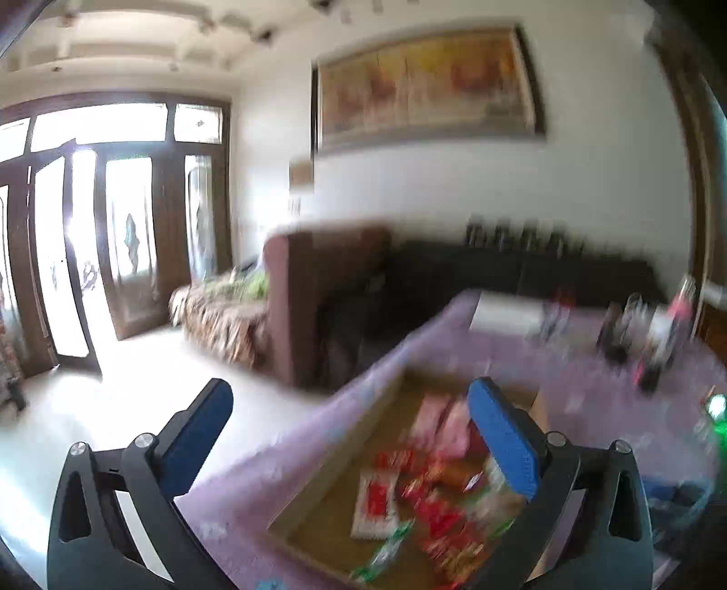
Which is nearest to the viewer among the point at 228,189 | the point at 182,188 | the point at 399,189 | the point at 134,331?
the point at 399,189

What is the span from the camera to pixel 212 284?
2.477 metres

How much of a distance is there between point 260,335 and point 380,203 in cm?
131.4

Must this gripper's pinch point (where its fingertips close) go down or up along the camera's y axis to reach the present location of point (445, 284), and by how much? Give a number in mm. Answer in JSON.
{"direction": "up", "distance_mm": 121}

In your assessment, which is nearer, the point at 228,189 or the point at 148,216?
the point at 148,216

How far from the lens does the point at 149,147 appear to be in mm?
2031

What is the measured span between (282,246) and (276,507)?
4.055 ft

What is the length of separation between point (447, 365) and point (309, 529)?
348 mm

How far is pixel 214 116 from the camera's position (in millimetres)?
2582

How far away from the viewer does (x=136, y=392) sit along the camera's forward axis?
4.599 ft

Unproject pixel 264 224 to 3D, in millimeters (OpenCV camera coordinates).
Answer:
(-918, -786, 2838)

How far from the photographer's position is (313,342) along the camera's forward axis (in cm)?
157.7

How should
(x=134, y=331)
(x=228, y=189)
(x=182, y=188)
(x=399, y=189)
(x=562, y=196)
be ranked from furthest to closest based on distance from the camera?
(x=228, y=189) > (x=182, y=188) > (x=134, y=331) > (x=399, y=189) > (x=562, y=196)

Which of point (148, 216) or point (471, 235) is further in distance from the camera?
point (148, 216)

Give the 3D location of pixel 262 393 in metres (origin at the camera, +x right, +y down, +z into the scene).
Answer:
(-0.525, 0.567, 1.551)

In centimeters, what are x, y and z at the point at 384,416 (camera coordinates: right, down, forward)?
(4.3, 15.2, 33.5)

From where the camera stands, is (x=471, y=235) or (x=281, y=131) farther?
(x=281, y=131)

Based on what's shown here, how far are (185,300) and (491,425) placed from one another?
8.210ft

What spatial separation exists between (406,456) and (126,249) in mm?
2946

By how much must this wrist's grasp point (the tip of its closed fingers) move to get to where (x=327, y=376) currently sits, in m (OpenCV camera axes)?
(-0.133, 0.418, 1.447)

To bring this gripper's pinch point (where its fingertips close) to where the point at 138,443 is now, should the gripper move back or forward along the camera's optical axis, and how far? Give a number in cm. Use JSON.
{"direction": "back", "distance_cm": 7.3}

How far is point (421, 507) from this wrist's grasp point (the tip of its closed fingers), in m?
0.183

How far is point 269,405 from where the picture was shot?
1.444 meters

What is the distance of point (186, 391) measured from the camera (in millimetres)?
1496

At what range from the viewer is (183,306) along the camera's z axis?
6.818 feet

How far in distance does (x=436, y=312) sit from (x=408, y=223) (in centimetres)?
72.5

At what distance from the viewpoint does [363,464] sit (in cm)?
25.9
